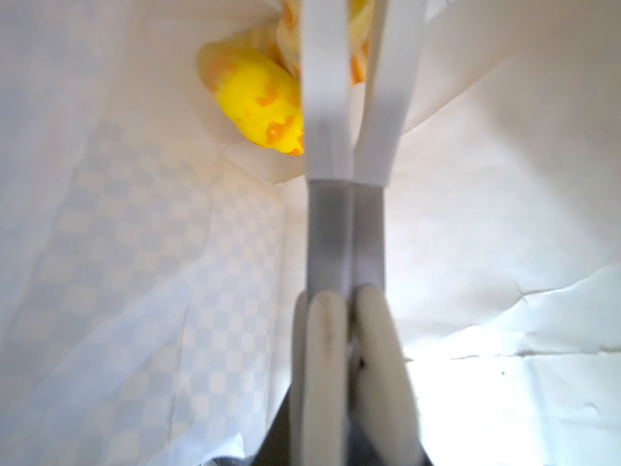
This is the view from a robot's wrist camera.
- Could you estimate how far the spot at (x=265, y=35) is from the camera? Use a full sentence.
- In this image, the depth of the spot at (x=265, y=35) is roughly 20.5 cm.
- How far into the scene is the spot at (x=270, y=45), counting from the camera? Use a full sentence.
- From the lens, the spot at (x=270, y=45) is about 20.1 cm away.
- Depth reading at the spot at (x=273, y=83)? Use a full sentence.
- The scene depth at the spot at (x=273, y=83) is 19.4 cm.
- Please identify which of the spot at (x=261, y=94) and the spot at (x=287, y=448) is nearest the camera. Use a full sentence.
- In this photo, of the spot at (x=261, y=94) and the spot at (x=287, y=448), the one closer to the camera is the spot at (x=287, y=448).
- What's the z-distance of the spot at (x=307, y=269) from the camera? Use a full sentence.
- Seen from the camera, the spot at (x=307, y=269) lies at a depth of 6.9 cm.
